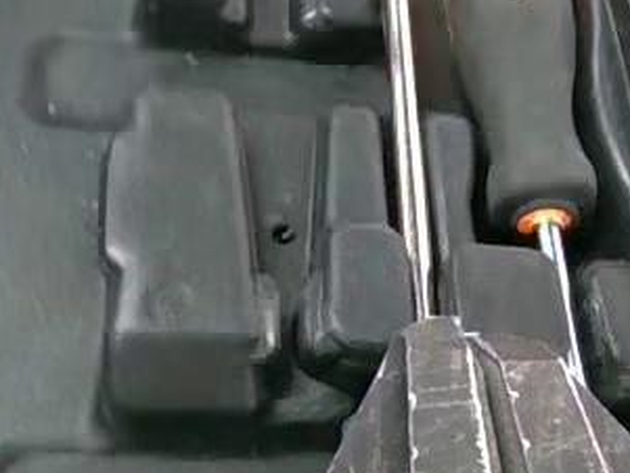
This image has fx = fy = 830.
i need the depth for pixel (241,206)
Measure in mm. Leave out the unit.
123
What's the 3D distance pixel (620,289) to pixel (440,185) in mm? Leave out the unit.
33
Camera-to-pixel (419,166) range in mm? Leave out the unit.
134
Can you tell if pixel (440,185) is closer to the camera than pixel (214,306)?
no
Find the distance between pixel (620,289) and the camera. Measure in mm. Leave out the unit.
123
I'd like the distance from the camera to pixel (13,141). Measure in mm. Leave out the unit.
142
